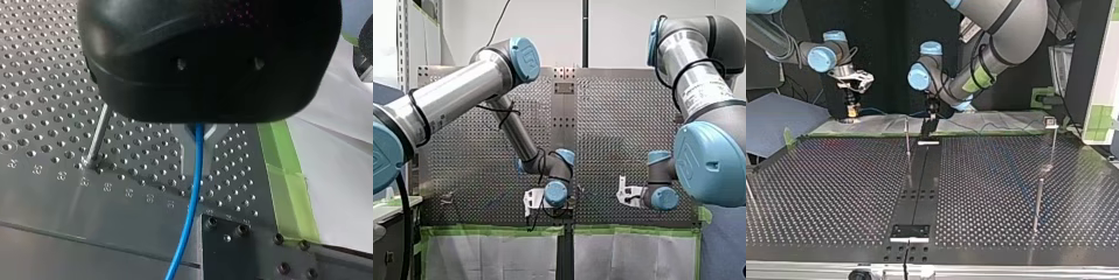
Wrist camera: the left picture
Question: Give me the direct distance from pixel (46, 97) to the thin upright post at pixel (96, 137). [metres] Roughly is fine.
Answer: approximately 0.09 metres

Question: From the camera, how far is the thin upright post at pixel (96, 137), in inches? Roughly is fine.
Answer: approximately 12 inches

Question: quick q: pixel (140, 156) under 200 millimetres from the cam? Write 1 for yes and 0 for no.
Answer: 0

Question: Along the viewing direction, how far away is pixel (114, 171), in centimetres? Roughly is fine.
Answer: approximately 32 centimetres

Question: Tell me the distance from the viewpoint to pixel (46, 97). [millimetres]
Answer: approximately 352 millimetres

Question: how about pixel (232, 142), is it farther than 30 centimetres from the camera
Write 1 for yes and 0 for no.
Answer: 1

